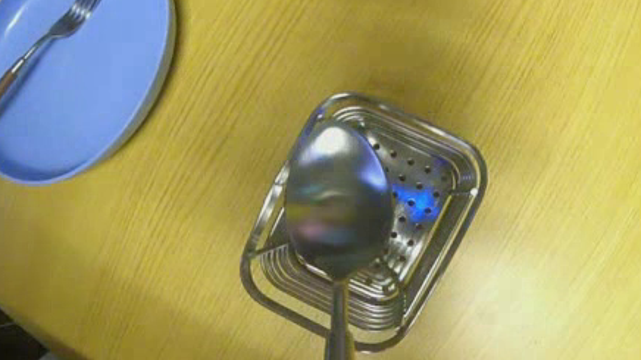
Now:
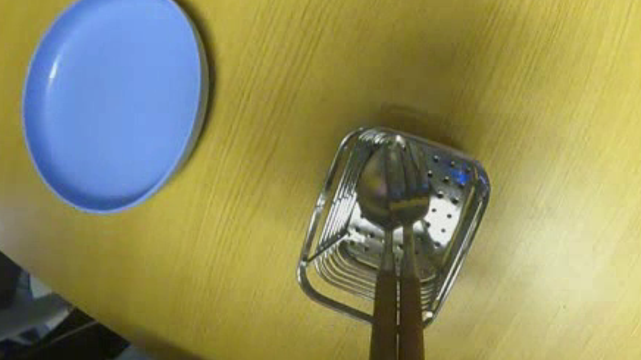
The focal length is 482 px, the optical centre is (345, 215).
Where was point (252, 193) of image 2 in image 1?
[199, 177]
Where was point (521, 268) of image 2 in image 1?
[493, 293]
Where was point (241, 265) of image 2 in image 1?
[170, 262]
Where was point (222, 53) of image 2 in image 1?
[191, 23]
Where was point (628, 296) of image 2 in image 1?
[602, 330]
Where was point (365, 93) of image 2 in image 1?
[338, 81]
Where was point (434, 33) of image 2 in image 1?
[424, 28]
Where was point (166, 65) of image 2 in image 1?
[130, 29]
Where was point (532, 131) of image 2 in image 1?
[517, 142]
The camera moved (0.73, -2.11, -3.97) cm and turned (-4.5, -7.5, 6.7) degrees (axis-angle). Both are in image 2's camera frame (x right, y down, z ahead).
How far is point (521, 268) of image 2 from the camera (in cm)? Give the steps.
In image 1: (493, 293)
Lens distortion: too large to triangulate
Depth: about 29.4 cm
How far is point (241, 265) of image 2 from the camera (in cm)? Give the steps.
In image 1: (170, 262)
Lens distortion: too large to triangulate
Depth: about 35.3 cm
